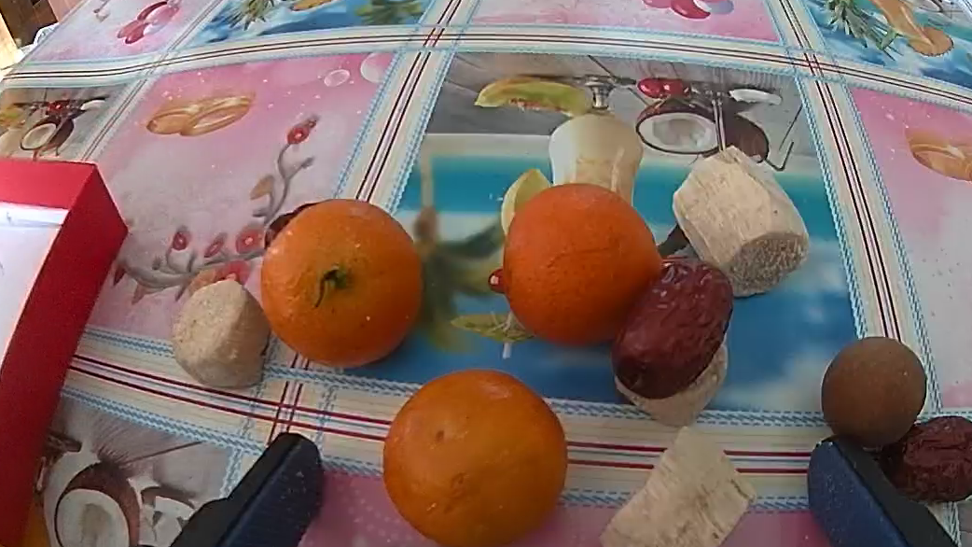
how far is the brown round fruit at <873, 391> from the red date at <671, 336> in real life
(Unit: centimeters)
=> 4.5
